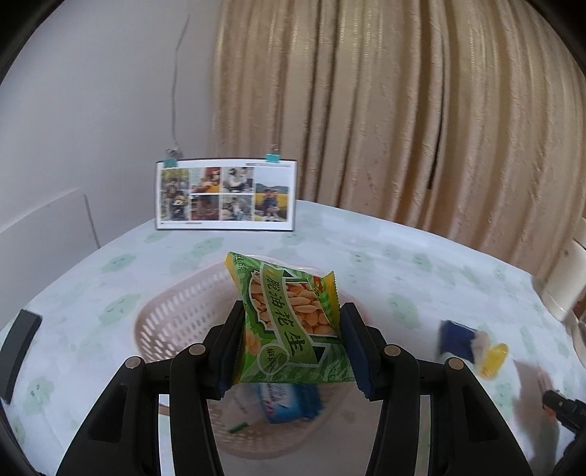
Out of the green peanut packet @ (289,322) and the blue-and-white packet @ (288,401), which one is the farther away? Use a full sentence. Checking the green peanut packet @ (289,322) against the blue-and-white packet @ (288,401), the farther from the camera turns out to be the blue-and-white packet.
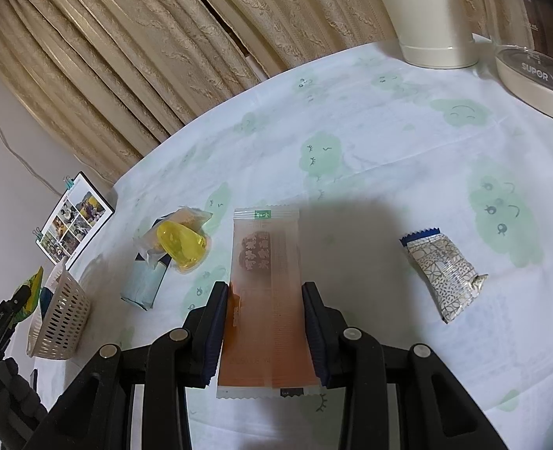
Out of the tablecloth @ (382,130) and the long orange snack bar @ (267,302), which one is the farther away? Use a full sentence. Checking the tablecloth @ (382,130) against the long orange snack bar @ (267,302), the farther from the camera turns out to be the tablecloth.
